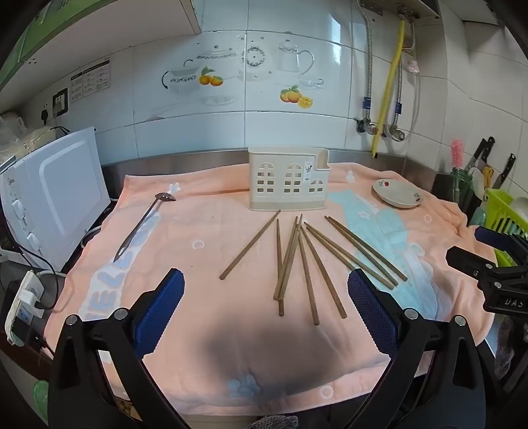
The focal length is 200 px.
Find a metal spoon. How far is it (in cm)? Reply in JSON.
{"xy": [160, 197], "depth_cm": 46.3}
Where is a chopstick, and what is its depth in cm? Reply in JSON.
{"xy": [250, 245], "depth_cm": 37.5}
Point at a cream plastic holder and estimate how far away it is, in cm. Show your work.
Position in the image: (286, 178)
Edges: (249, 178), (328, 178)
Apparent size = 328 - 249 = 79 px
Real size: about 18.5 cm
Depth = focal length * real size / apparent size = 200 * 18.5 / 79 = 46.8 cm
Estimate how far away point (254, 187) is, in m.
0.459
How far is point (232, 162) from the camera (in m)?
0.556
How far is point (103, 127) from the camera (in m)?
0.426
